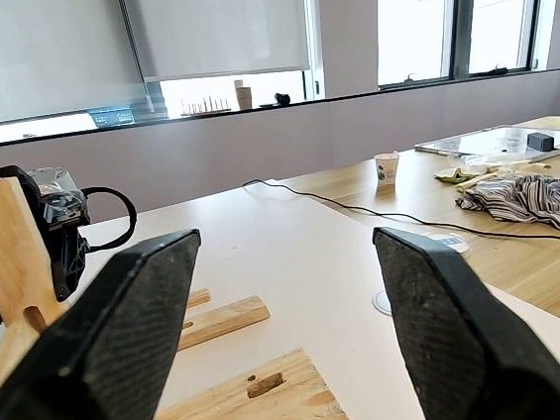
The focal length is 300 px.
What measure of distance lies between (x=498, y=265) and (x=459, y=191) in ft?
1.213

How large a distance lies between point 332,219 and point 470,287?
65.6cm

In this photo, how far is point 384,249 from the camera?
93mm

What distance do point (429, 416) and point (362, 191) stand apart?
35.10 inches

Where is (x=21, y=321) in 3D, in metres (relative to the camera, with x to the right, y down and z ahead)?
(-0.198, 0.086, 0.227)

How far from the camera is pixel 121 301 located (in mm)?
60

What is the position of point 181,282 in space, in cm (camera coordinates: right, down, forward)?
(-2.9, 2.1, 8.7)

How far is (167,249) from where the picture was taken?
79 millimetres

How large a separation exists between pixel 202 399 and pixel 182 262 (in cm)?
24.1

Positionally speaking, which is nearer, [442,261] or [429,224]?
[442,261]

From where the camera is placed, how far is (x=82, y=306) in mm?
60

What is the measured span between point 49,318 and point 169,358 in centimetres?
22.7

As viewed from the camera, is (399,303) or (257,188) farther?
(257,188)

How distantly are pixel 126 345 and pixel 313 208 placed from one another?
74.3cm

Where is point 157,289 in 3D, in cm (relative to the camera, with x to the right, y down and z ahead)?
(-3.0, 1.9, 7.2)

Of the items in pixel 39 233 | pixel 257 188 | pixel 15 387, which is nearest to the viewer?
pixel 15 387

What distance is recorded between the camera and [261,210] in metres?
0.831

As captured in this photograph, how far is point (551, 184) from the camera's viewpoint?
66.1 cm

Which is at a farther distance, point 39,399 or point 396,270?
point 396,270

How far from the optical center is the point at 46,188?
0.284 meters

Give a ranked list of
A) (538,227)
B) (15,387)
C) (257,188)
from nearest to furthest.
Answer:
(15,387)
(538,227)
(257,188)

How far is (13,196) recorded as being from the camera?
0.729 feet

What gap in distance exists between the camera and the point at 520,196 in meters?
0.641
